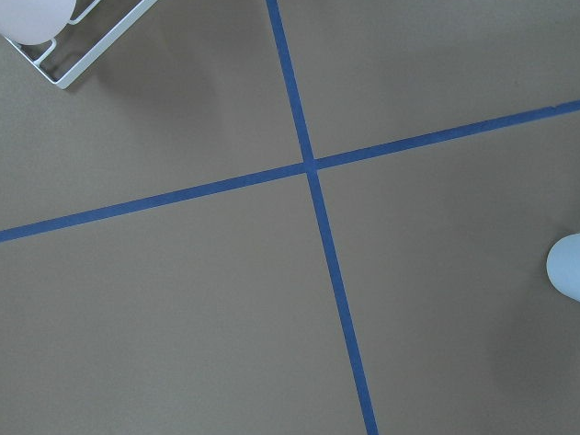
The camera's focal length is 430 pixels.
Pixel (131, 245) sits 15.3 inches from the camera.
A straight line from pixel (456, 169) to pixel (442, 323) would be 5.6 inches long.
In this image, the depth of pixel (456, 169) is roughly 15.5 inches.
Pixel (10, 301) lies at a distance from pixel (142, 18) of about 11.2 inches.
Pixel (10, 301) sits 15.2 inches from the camera.
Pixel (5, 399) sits 15.1 inches from the camera.
